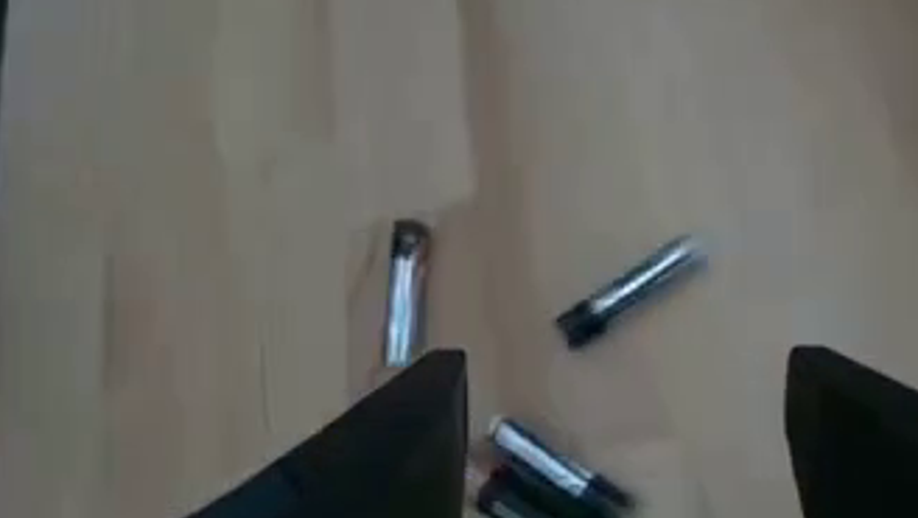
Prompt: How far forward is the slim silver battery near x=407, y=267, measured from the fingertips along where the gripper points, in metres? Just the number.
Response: 0.147

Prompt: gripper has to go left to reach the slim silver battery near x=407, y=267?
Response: yes

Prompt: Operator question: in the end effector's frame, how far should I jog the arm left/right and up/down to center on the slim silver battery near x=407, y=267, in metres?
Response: left: 0.047, down: 0.047

